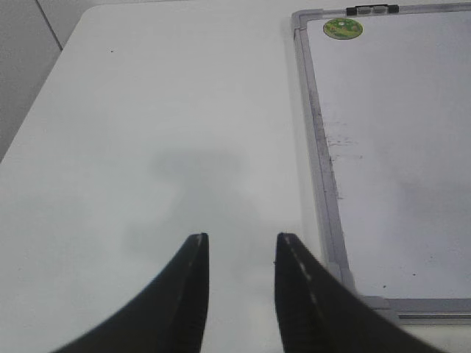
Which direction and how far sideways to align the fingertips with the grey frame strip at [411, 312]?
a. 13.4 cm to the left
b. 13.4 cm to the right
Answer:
b
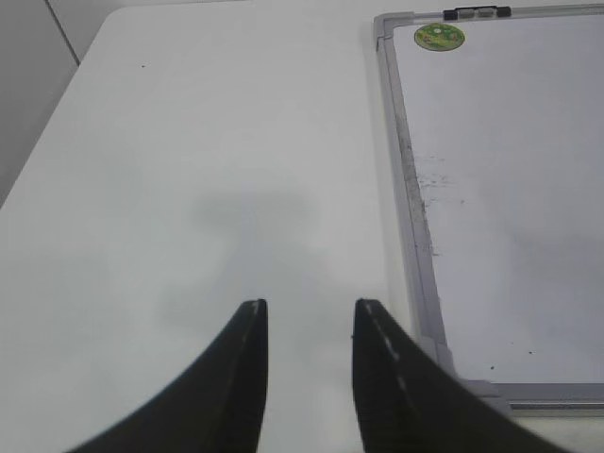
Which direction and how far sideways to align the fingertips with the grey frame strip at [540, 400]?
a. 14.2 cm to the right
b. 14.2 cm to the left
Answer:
a
